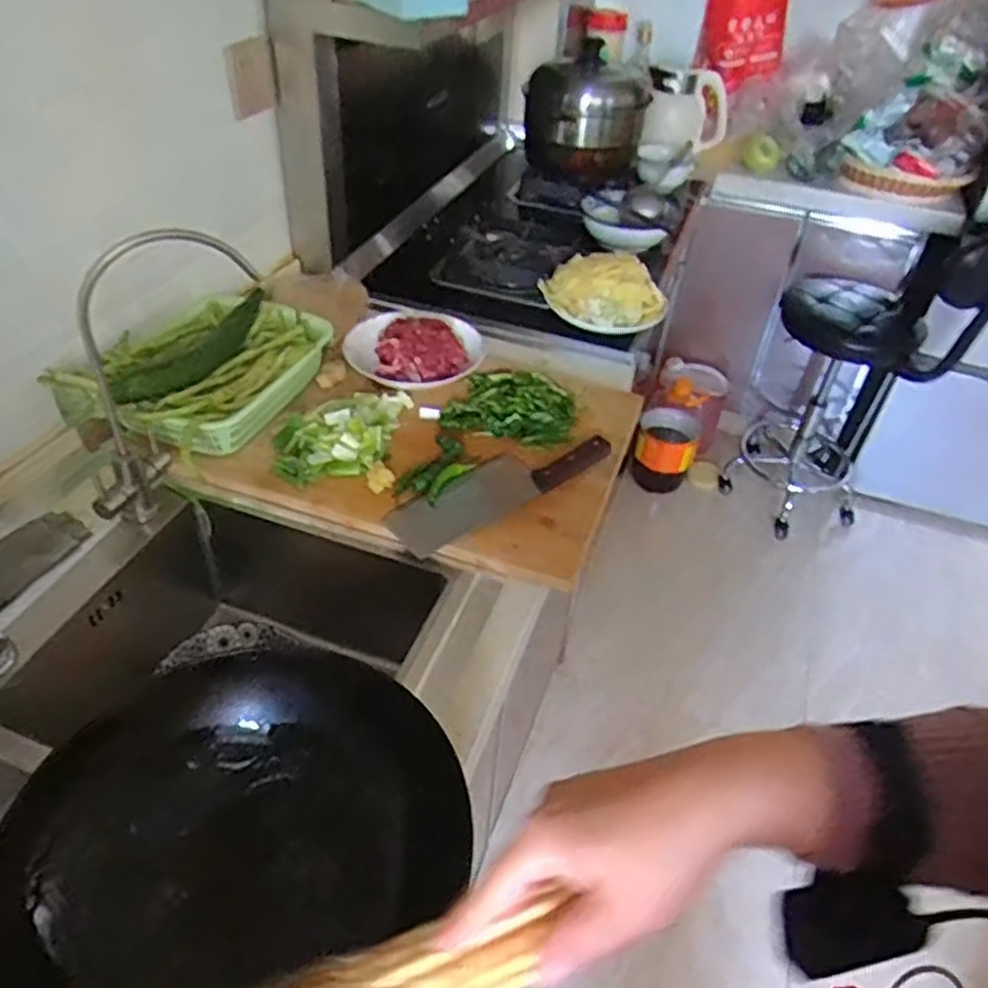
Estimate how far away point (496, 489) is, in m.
0.91
